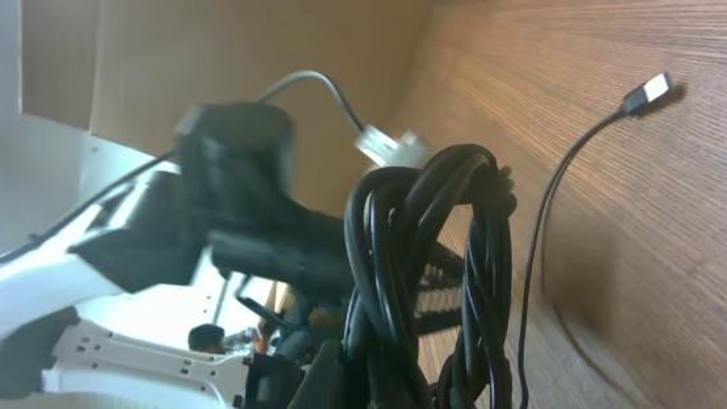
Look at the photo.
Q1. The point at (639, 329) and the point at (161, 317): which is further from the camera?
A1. The point at (161, 317)

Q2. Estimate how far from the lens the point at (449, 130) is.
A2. 56.0 centimeters

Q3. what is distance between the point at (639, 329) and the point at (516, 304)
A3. 10.6 centimeters

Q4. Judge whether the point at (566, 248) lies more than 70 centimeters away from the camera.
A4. Nope

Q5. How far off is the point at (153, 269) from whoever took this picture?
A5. 28.4 centimeters

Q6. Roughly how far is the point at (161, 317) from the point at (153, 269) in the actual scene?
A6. 302.2 centimeters

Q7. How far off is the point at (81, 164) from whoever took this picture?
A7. 241.3 centimeters

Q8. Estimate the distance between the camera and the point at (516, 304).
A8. 33.2 centimeters

